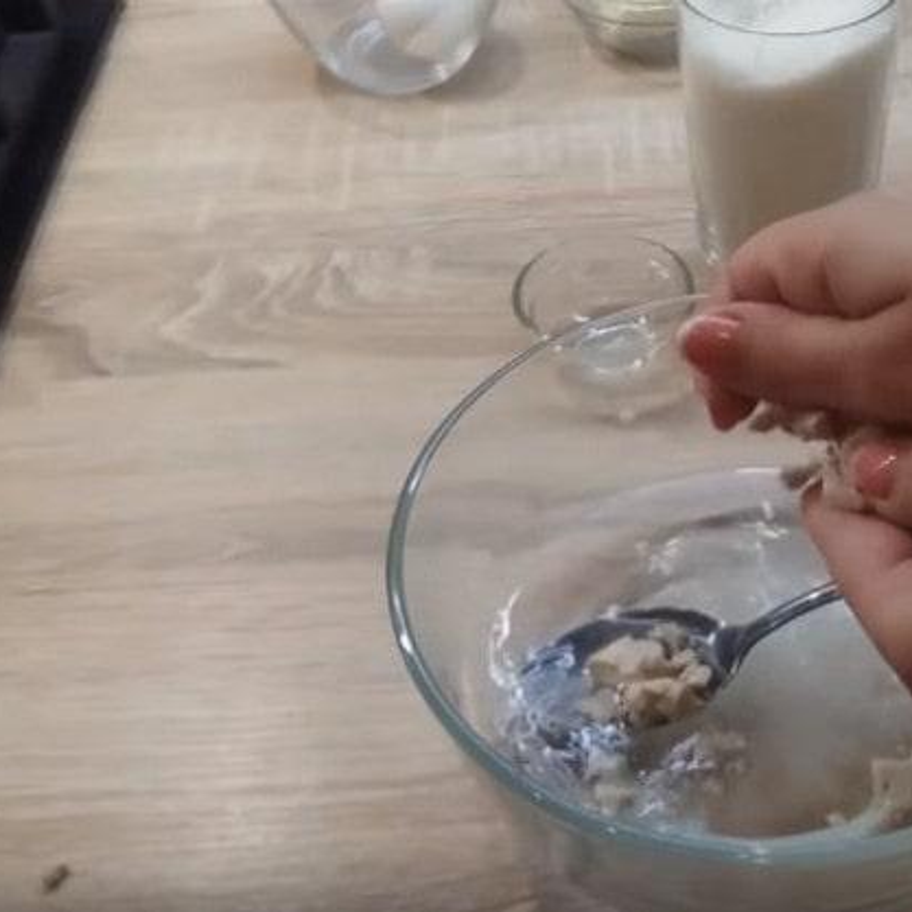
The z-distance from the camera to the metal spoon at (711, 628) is 77.2 cm.
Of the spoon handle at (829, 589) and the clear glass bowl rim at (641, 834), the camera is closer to the clear glass bowl rim.
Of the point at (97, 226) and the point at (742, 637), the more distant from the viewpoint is the point at (97, 226).
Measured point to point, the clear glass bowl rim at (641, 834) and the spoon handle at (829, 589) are 14.6 cm apart.
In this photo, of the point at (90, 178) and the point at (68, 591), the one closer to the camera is the point at (68, 591).
